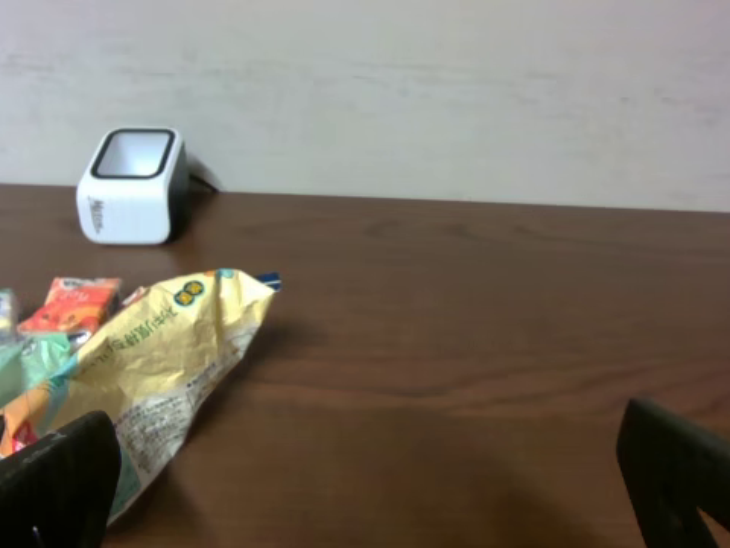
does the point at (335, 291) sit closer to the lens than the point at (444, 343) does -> no
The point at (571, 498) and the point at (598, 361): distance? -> 127 mm
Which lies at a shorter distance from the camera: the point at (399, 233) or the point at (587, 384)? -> the point at (587, 384)
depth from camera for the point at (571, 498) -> 268 mm
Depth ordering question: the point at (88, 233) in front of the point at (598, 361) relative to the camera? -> no
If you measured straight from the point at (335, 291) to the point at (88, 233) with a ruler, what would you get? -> 255 mm
